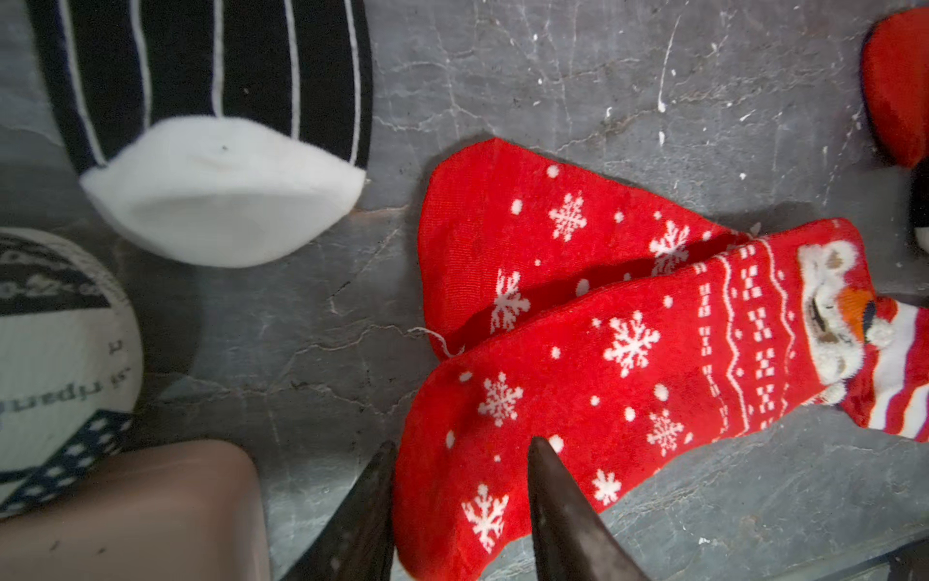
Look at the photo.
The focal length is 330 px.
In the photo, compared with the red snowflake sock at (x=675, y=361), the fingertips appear lower.
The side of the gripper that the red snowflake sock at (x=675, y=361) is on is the right.
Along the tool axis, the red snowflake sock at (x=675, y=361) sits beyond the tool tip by 0.04 m.
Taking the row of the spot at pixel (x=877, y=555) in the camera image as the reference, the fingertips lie above it.
